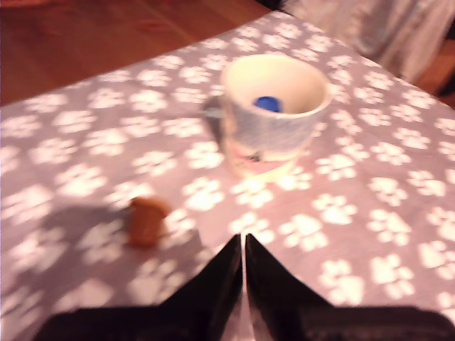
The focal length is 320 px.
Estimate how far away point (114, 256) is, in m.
0.22
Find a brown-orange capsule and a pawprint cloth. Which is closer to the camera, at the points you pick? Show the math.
Brown-orange capsule: at (146, 219), depth ≈ 21.9 cm
Pawprint cloth: at (370, 234), depth ≈ 25.3 cm
Depths: 21.9 < 25.3
Closer: brown-orange capsule
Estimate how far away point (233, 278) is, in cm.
9.3
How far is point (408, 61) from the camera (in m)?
0.51
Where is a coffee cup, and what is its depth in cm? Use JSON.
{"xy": [273, 114], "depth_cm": 21.7}
